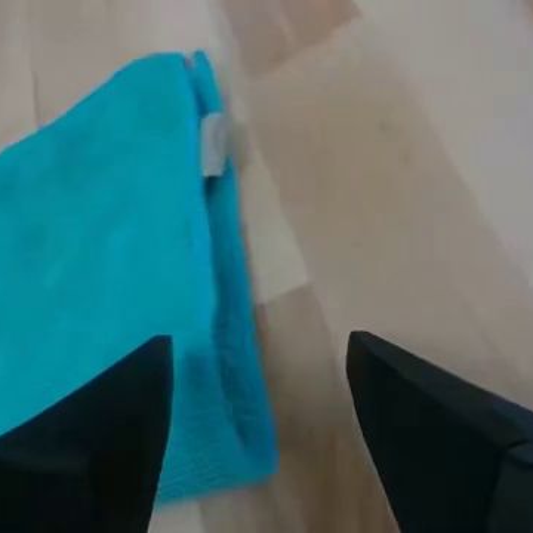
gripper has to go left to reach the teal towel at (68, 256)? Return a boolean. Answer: true
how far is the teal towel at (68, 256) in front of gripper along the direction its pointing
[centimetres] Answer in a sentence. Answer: The teal towel at (68, 256) lies ahead of the gripper tips, along the gripper axis, by 6.2 centimetres.
